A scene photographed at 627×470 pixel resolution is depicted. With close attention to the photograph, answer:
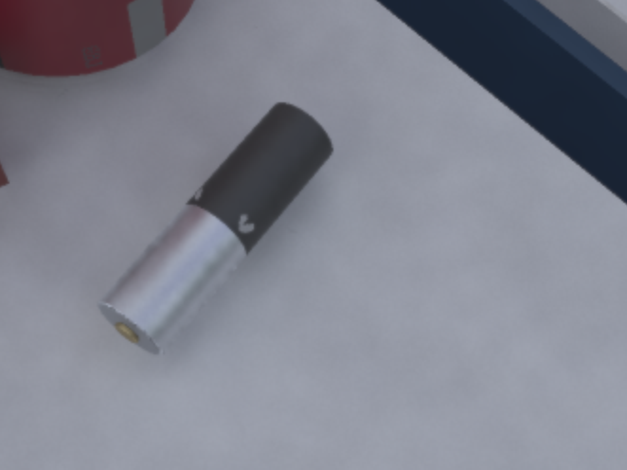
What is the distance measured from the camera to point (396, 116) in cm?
27.9

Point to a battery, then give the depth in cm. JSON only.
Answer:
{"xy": [216, 228], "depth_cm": 24.3}

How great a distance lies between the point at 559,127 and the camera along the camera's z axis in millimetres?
368

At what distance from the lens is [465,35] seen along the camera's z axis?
1.219 feet

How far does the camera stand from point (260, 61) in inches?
11.13

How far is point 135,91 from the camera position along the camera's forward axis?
10.90 inches

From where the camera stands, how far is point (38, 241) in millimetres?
259

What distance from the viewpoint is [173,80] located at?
0.279 m

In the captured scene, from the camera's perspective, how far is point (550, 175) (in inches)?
10.79
